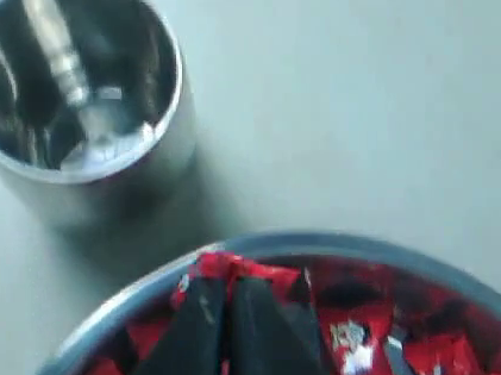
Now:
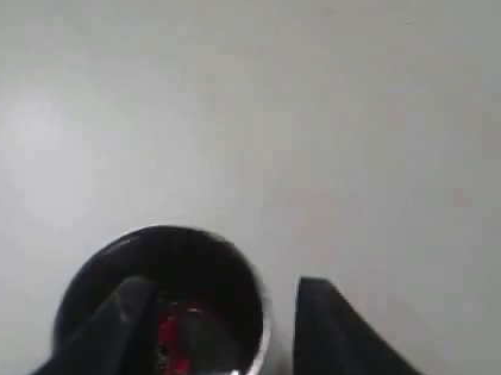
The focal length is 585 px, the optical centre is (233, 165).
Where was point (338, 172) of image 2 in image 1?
[292, 13]
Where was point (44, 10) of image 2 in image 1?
out of view
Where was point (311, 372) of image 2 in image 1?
on the gripper
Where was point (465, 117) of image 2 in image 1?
out of view
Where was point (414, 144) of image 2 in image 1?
out of view
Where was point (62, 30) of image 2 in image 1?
out of view
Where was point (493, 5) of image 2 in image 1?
out of view
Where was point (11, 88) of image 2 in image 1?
out of view
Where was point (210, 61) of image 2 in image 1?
out of view
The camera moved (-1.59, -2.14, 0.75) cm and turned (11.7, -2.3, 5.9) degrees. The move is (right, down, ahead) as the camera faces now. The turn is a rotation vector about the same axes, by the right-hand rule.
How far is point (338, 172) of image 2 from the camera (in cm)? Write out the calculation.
In image 1: (292, 13)
Lens distortion: small
With the camera's turn undone = (292, 13) rotated by (-11.7, 2.3, -5.9) degrees = (304, 129)
Parallax in y = 129 - 172 = -43 px
Pixels from centre = 129 - 165 = -36 px
Depth = (focal length * move down - pixels from centre * move ahead) / parallax = (585 * (-2.14) - (-36) * 0.75) / (-43) = (-1251.9 - (-27)) / (-43) = -1224.9 / (-43) = 28.5 cm
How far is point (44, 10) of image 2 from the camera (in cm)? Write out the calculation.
In image 1: out of view, so can't triangulate
Depth by eye ≈ 35.9 cm
